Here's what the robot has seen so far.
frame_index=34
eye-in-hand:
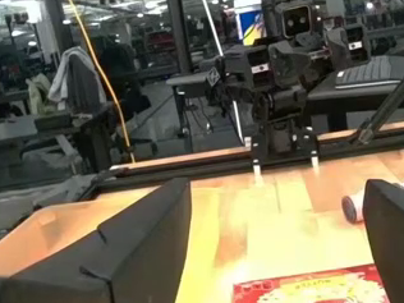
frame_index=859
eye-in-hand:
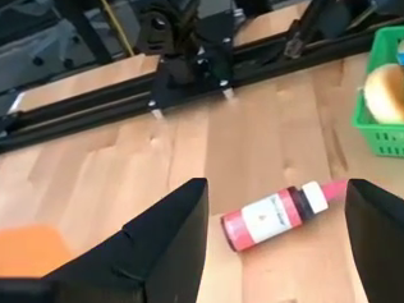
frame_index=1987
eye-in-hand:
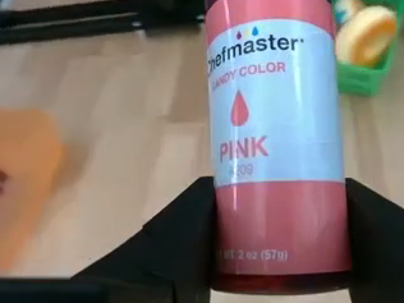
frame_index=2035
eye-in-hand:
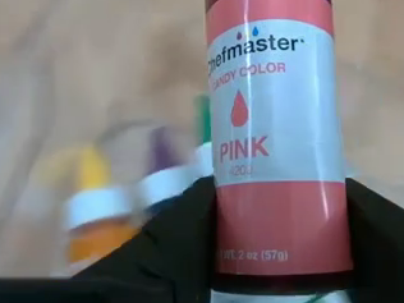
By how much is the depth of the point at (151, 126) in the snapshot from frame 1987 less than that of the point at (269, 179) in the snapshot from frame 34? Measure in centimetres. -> 17 cm
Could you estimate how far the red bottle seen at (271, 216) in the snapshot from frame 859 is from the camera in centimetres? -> 37 cm
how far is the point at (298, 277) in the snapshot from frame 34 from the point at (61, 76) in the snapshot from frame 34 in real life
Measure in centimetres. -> 292 cm
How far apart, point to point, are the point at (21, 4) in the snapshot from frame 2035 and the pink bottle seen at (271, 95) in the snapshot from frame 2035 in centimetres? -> 22 cm
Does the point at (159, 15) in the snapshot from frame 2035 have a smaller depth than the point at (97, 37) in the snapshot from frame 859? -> yep
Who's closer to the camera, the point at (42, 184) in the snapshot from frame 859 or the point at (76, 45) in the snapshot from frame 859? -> the point at (42, 184) in the snapshot from frame 859
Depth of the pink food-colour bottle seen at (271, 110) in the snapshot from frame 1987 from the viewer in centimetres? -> 9 cm
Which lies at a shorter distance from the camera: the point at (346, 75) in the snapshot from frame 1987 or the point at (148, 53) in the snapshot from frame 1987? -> the point at (346, 75) in the snapshot from frame 1987
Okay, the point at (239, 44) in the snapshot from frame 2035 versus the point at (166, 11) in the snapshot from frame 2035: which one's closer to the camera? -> the point at (239, 44) in the snapshot from frame 2035
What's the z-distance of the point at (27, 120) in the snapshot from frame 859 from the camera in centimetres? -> 72 cm
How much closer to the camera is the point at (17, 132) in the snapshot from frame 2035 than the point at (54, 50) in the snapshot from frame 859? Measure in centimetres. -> 307 cm
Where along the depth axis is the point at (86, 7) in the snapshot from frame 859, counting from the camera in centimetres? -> 231 cm
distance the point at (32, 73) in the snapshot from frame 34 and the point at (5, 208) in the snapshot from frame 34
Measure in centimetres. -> 115 cm
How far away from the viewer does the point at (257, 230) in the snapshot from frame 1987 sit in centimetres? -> 8 cm
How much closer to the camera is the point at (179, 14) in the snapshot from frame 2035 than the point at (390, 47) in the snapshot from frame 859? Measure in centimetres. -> 16 cm
